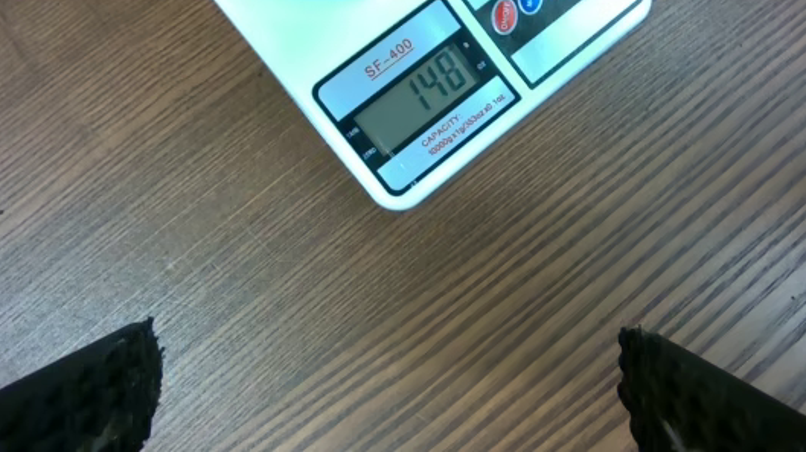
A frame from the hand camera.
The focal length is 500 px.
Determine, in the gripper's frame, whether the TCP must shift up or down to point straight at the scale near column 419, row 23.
up

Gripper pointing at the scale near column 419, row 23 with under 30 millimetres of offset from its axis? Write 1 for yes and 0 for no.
0

